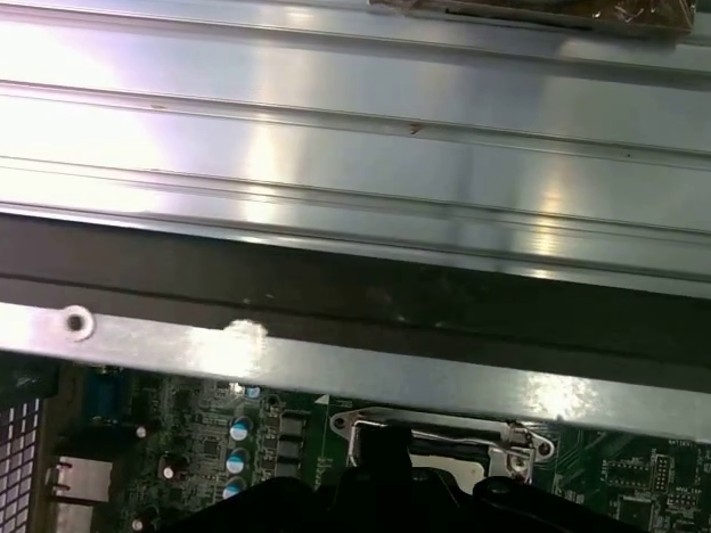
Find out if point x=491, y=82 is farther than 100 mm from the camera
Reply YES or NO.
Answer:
YES.
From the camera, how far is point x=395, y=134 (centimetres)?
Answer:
Maybe 23.6 cm.
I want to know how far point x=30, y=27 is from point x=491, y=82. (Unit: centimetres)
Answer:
It comes to 23.5 cm.
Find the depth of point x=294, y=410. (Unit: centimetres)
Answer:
21.2 cm or so.
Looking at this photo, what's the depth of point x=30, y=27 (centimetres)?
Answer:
22.6 cm or so.
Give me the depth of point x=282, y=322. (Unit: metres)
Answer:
I'd estimate 0.059 m.
